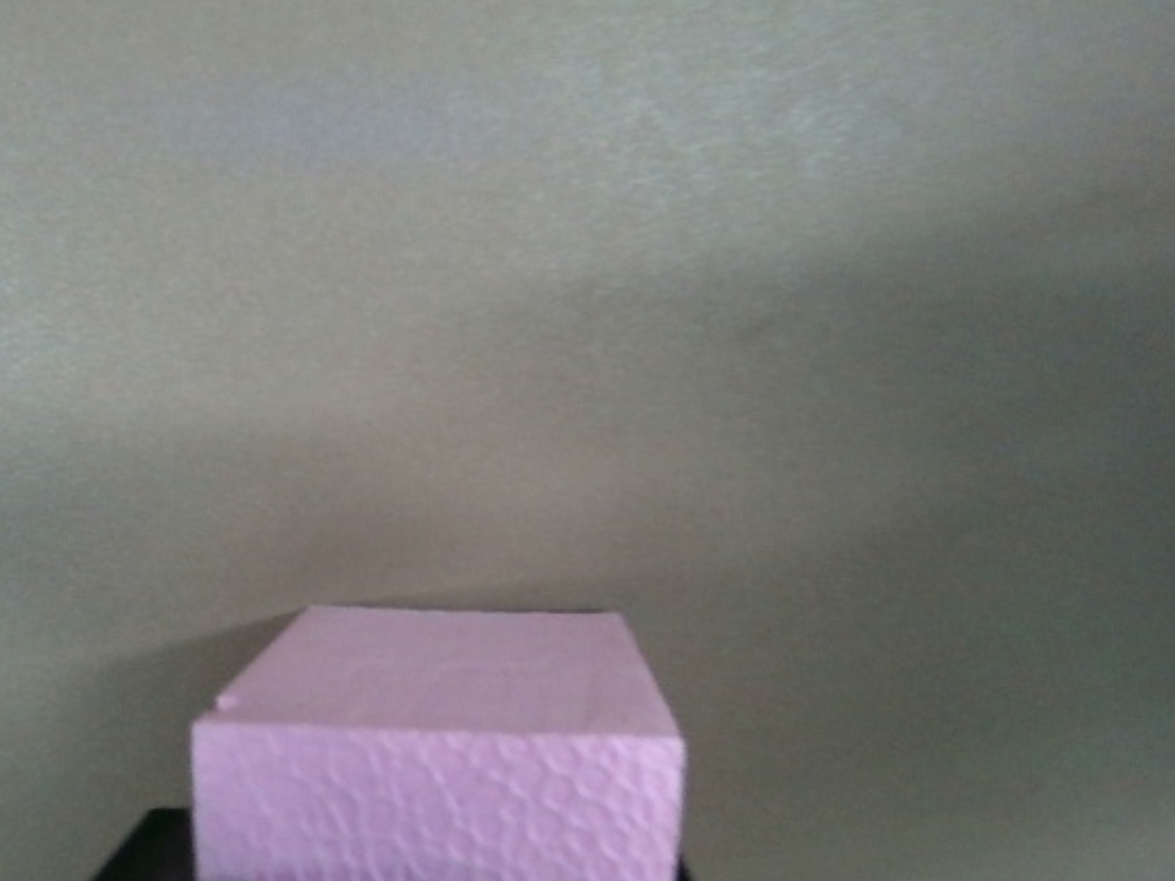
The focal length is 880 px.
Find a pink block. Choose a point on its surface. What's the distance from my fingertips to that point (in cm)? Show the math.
Where the fingertips would meet: pixel (407, 873), depth ≈ 16.4 cm
Pink block: pixel (438, 793), depth ≈ 10.9 cm
Forward = object depth - fingertip depth = 10.9 - 16.4 = -5.5 cm
Right of the fingertips ≈ 0.7 cm
Down from the fingertips ≈ -3.1 cm
Straight-line distance = sqrt(forward^2 + right^2 + down^2) = sqrt((-5.5)^2 + 0.7^2 + (-3.1)^2) = 6.4 cm
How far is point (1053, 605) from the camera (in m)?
0.17
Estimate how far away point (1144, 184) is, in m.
0.16
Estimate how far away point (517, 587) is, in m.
0.17
